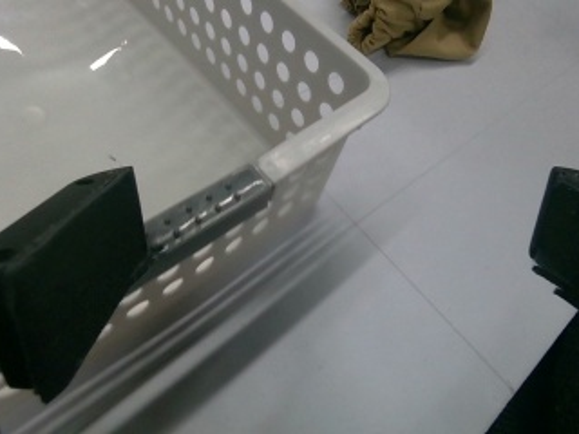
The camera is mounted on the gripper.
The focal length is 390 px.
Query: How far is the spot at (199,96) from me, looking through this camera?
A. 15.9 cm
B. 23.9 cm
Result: B
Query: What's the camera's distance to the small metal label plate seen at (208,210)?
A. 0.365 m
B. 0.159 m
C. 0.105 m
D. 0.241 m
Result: C
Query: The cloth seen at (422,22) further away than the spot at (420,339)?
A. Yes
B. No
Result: A
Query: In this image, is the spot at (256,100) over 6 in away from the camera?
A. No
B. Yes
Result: B
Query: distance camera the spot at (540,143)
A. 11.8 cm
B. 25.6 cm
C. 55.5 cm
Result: B
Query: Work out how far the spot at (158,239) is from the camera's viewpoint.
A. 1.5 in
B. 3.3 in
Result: B
